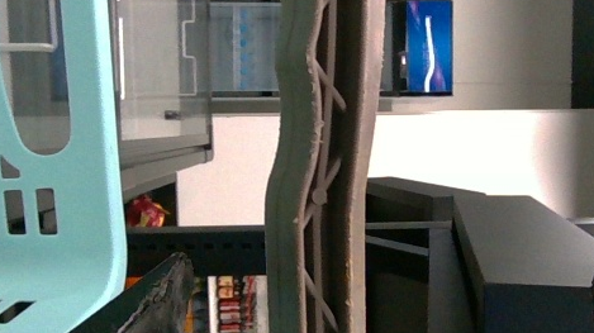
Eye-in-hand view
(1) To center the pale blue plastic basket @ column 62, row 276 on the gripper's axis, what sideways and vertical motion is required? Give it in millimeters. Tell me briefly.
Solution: It's 150 millimeters to the left and 102 millimeters down.
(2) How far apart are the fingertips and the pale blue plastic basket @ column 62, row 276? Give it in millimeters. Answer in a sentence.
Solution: The pale blue plastic basket sits 214 millimeters from the gripper's fingertips.
